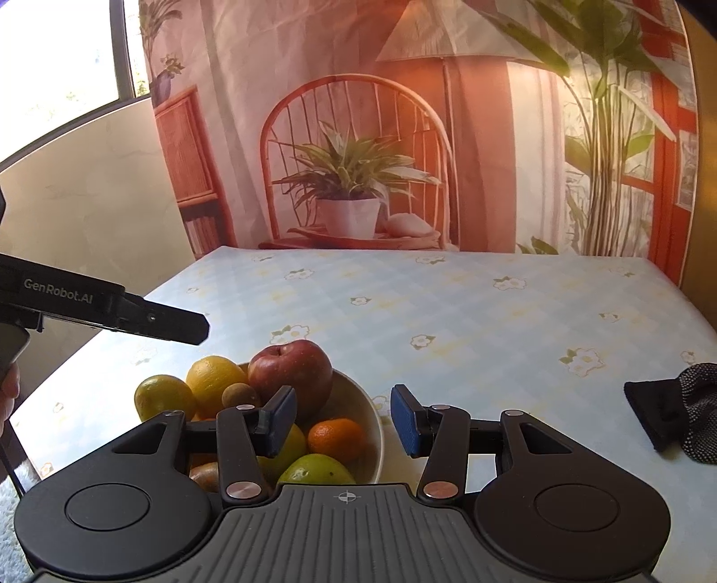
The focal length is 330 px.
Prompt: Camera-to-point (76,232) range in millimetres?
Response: approx. 819 millimeters

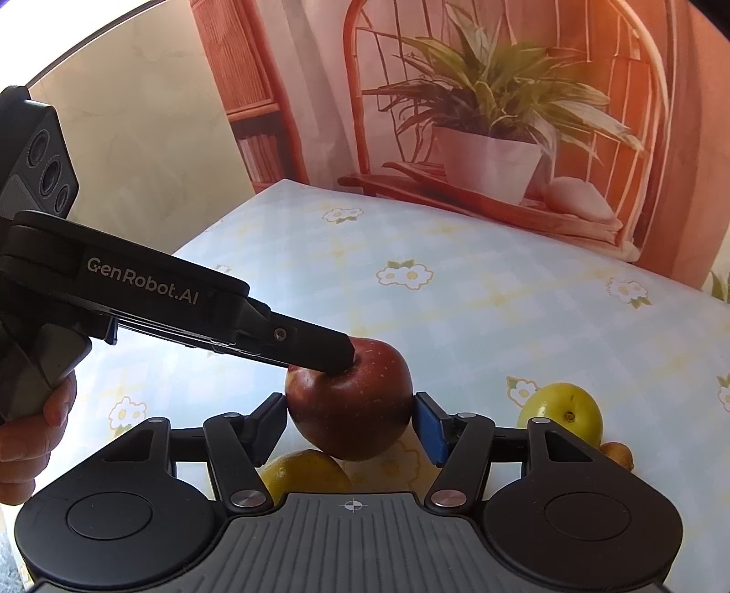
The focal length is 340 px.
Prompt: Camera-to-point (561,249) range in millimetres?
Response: approx. 271 millimeters

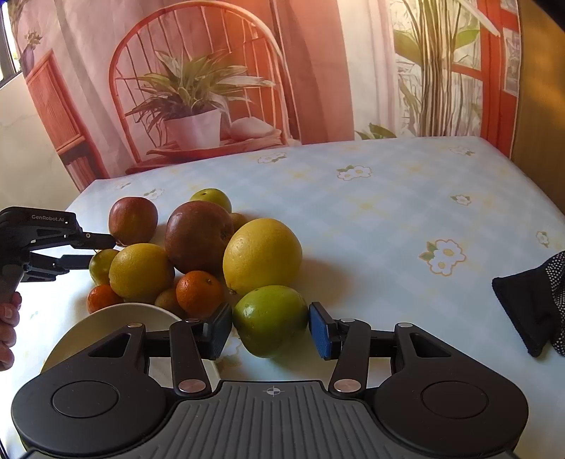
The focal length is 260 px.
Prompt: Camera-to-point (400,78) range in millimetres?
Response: approx. 367 millimeters

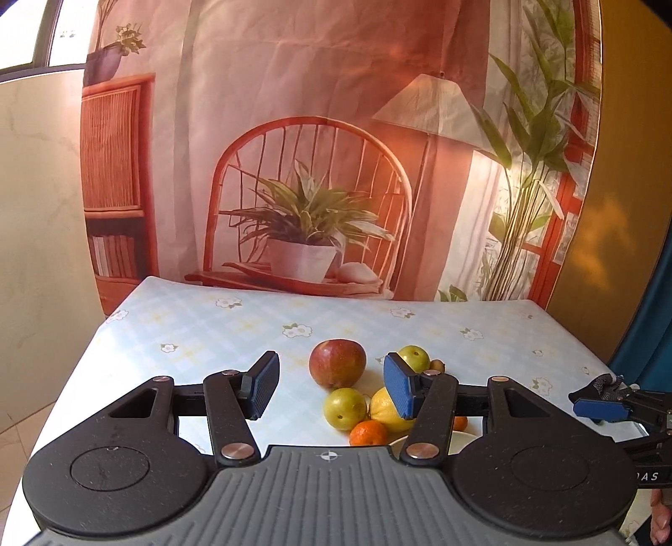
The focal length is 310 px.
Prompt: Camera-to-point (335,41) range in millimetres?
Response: approx. 445 millimeters

